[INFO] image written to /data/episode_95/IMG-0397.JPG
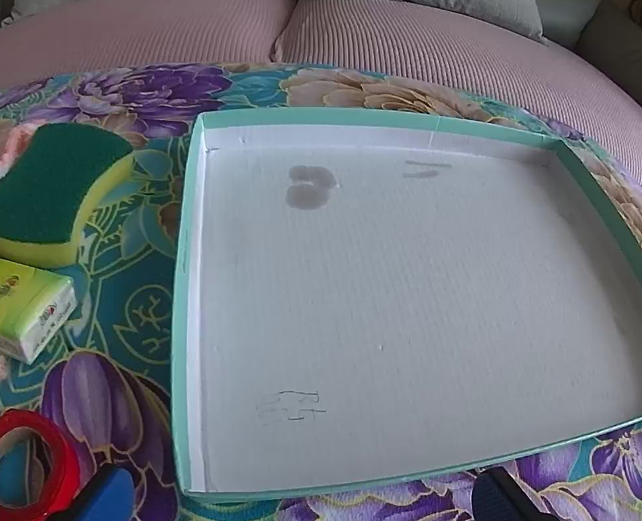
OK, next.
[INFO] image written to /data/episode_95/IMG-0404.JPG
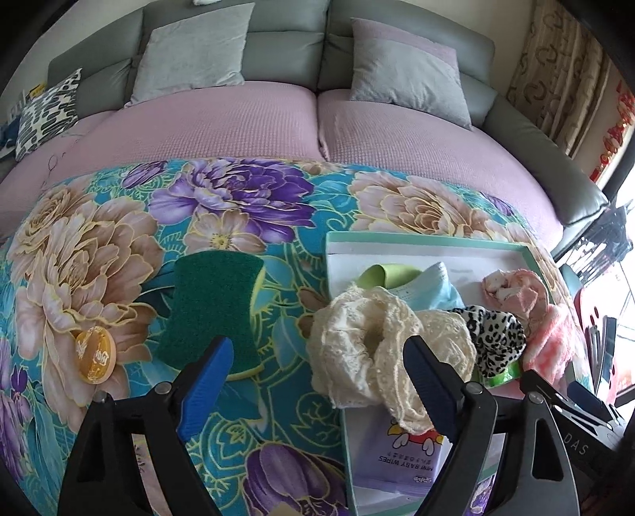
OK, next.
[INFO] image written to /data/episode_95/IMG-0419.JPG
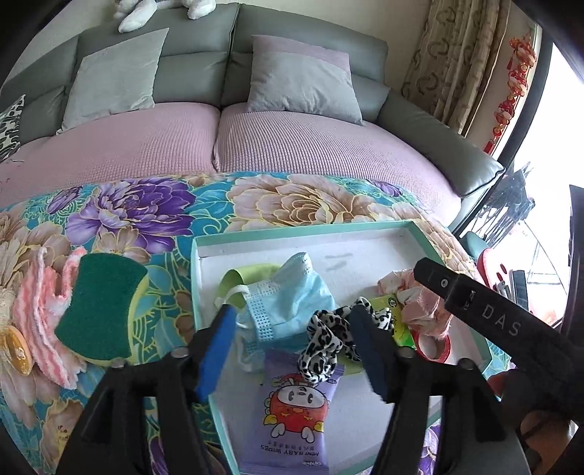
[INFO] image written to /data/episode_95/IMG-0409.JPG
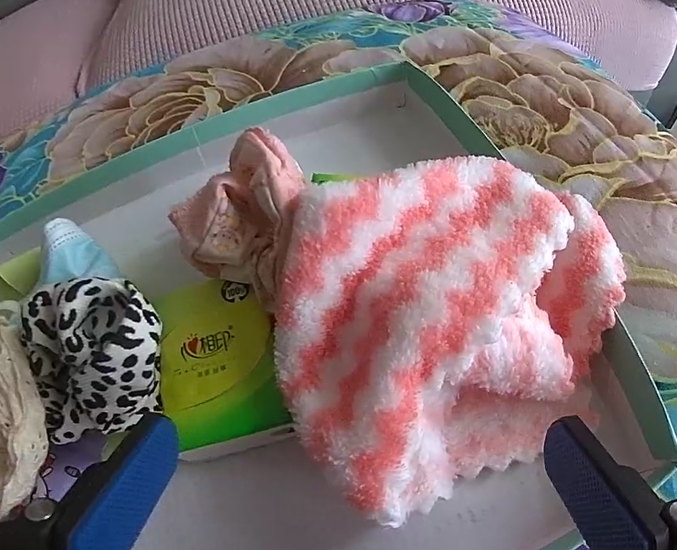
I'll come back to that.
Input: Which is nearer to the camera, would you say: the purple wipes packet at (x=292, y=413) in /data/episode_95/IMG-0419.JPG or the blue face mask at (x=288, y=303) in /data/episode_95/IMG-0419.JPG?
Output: purple wipes packet
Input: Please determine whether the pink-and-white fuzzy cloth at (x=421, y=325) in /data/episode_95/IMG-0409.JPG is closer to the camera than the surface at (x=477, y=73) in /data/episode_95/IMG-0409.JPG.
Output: yes
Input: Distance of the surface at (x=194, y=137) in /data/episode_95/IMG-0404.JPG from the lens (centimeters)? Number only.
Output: 33.5
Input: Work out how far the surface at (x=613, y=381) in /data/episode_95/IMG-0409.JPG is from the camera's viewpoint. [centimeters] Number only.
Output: 13.6
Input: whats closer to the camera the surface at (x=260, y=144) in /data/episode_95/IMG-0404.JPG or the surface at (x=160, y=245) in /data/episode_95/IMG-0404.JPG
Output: surface at (x=160, y=245) in /data/episode_95/IMG-0404.JPG
